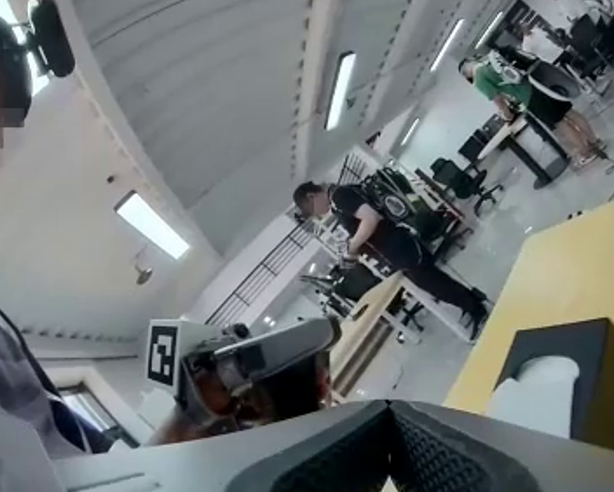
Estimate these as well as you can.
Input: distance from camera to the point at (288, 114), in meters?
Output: 3.22 metres
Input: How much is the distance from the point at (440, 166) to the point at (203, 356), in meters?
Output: 4.45 metres
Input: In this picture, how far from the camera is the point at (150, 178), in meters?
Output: 2.06 metres
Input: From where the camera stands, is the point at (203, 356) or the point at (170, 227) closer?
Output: the point at (203, 356)
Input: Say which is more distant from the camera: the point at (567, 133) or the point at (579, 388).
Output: the point at (567, 133)
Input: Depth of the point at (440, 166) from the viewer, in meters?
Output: 3.84 metres
